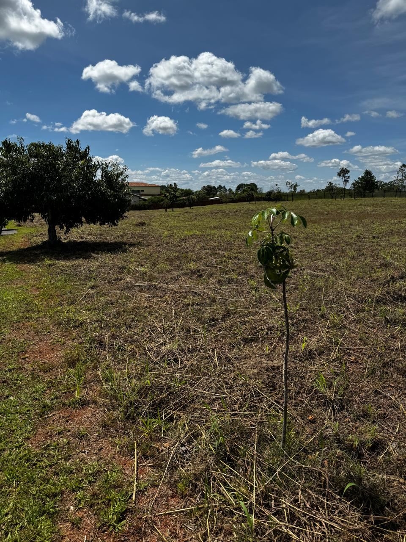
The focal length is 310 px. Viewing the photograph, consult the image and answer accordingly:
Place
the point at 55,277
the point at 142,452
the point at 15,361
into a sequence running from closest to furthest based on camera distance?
the point at 142,452 → the point at 15,361 → the point at 55,277

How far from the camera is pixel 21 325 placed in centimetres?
473

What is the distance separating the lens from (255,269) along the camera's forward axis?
301 inches

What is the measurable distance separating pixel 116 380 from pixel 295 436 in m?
1.84

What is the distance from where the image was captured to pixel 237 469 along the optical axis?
224cm

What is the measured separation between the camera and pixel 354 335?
414 centimetres

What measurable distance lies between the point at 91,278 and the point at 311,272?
517 cm

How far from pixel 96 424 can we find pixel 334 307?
12.9 feet

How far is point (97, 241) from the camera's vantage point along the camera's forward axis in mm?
12992

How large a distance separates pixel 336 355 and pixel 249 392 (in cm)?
130

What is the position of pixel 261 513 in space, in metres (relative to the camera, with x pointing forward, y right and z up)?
(1.92, 0.37, -1.53)

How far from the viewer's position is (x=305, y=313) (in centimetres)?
482

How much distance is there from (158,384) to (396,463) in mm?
2116

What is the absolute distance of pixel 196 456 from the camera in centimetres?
236

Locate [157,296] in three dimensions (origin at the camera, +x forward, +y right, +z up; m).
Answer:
(5.87, -0.87, -0.48)

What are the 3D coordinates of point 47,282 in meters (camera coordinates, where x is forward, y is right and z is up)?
(6.99, -3.57, -0.27)

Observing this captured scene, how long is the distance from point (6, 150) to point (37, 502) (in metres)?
10.9

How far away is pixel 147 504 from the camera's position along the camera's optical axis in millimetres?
2055

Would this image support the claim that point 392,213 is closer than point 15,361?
No

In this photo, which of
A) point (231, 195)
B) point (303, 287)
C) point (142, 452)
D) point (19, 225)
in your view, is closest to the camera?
point (142, 452)

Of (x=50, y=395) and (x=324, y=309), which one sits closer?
(x=50, y=395)

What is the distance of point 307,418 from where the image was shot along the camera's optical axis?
2709 millimetres

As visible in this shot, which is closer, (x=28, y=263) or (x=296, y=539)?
(x=296, y=539)
